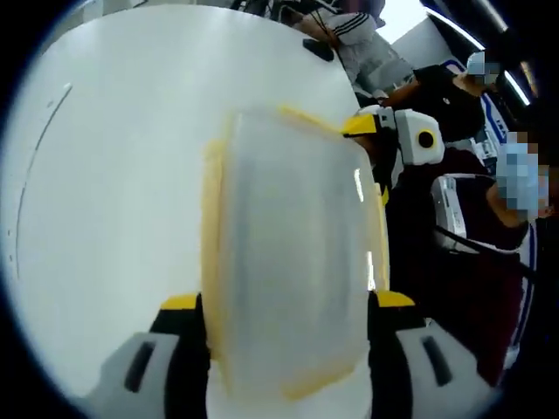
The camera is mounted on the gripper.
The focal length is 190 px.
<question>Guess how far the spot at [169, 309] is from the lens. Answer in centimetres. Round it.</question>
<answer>~7cm.</answer>
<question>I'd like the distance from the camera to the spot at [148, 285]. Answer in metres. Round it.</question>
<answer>~0.11m.</answer>
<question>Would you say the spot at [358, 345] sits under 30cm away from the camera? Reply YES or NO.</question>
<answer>YES.</answer>
